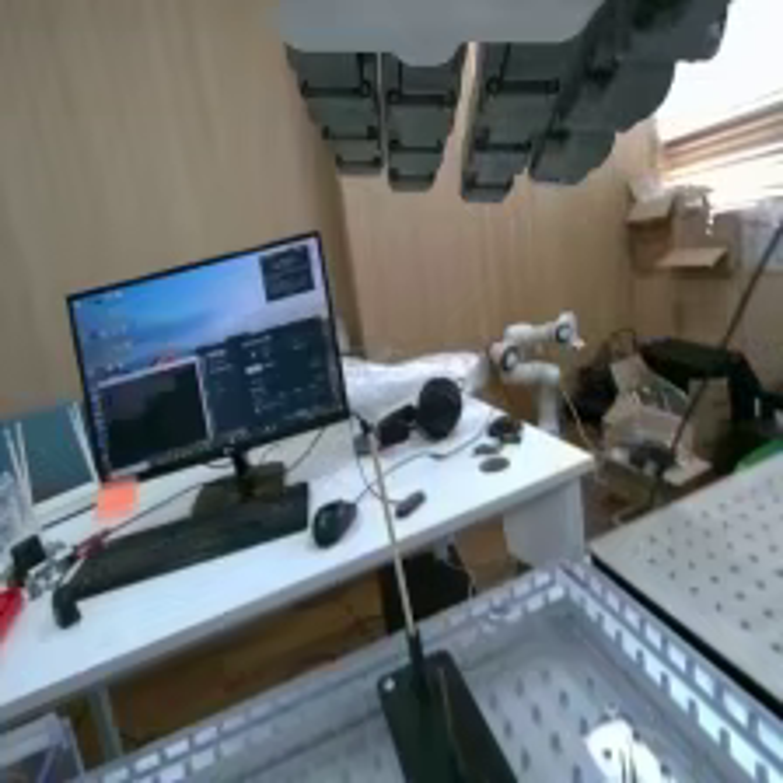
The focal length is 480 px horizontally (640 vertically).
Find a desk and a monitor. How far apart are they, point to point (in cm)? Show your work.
Desk: pixel (298, 578), depth ≈ 72.0 cm
Monitor: pixel (218, 368), depth ≈ 101.3 cm
Gap across the image ≈ 33.8 cm
Depth gap = 101.3 - 72.0 = 29.3 cm
Distance = √(gap across the image² + depth gap²) = √(33.8² + 29.3²) = 44.7 cm
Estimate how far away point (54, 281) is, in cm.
222.7
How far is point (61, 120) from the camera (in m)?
2.165
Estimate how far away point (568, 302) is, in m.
2.967
